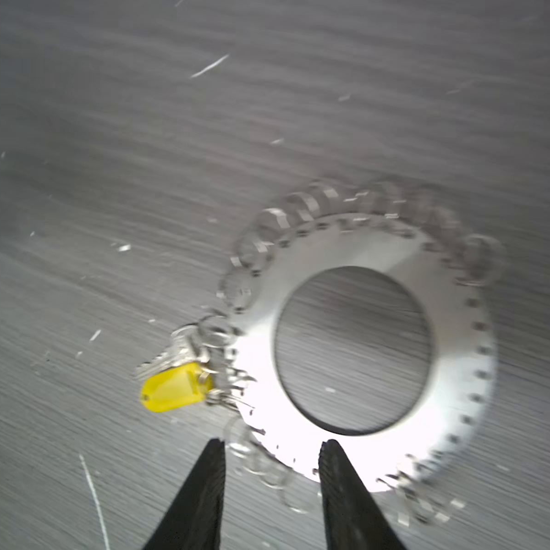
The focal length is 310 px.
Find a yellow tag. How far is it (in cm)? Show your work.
Pixel: (173, 388)
Edge pixels: (140, 398), (210, 377)
Span in the image = √((210 − 140)² + (398 − 377)²) = 73 px
Real span ≈ 4.7 cm
Distance from the camera = focal length × real span / span in the image = 310 × 4.7 / 73 = 20.0 cm
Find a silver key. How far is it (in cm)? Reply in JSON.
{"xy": [182, 352], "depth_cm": 18.9}
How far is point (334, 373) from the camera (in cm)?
17.1
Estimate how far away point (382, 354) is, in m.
0.166
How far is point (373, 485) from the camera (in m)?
0.167
